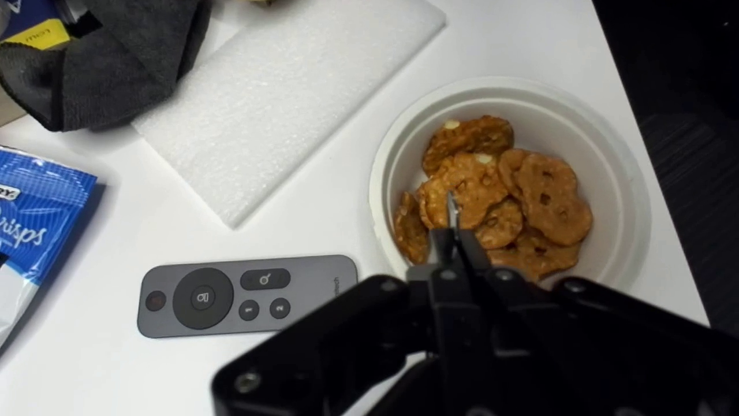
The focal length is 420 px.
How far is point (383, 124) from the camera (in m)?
0.319
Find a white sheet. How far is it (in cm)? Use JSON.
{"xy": [288, 104], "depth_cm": 31.5}
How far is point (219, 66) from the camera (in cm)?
32.4
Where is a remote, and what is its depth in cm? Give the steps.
Position in the image: (249, 295)
Edges: (245, 260), (249, 332)
Apparent size = √((249 − 245)² + (332 − 260)²) = 72 px
True size ≈ 4.6 cm
Distance = focal length × true size ÷ apparent size = 420 × 4.6 ÷ 72 = 26.8 cm
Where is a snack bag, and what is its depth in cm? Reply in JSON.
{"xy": [40, 220], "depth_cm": 27.1}
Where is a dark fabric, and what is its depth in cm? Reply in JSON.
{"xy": [127, 75], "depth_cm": 29.5}
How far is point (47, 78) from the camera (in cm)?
28.1
